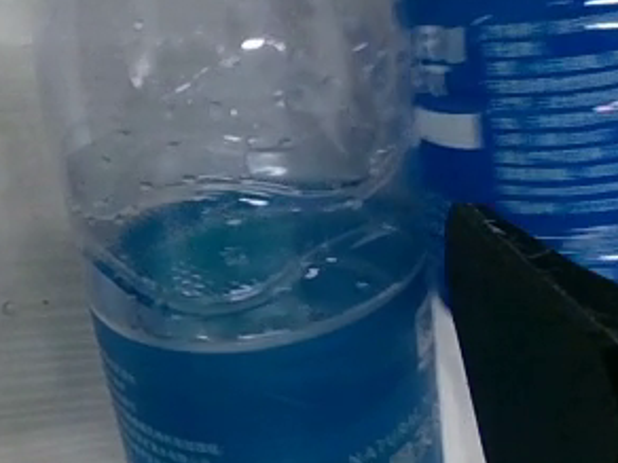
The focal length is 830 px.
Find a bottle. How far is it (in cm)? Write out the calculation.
Position in the image: (223, 64)
Endpoints: (63, 137), (408, 102)
Apparent span = √((408 - 63)² + (137 - 102)²) = 347 px
Physical span ≈ 6.2 cm
Distance = focal length × physical span / apparent span = 830 × 6.2 / 347 = 14.8 cm
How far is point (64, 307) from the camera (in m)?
0.185
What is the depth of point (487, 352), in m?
0.124
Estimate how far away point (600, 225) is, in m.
0.137
